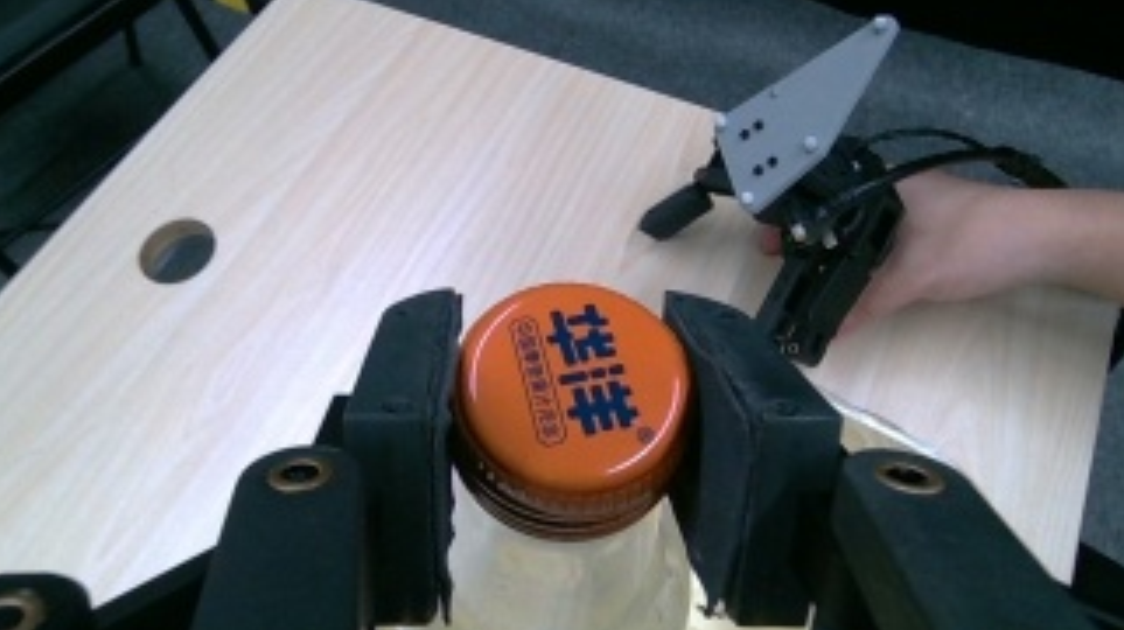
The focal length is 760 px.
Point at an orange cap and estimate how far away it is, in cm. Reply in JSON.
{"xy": [572, 393], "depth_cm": 8.8}
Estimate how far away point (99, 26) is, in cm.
96.6
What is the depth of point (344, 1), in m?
0.583
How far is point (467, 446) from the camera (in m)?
0.087
